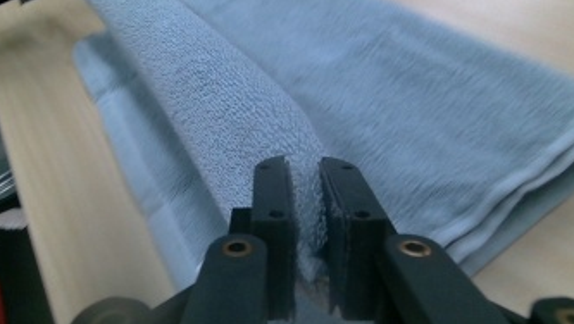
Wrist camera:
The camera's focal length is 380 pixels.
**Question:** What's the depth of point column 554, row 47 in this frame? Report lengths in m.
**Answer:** about 0.240 meters

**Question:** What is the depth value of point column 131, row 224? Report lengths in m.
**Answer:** about 0.204 meters

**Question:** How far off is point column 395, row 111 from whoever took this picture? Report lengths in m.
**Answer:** about 0.210 meters

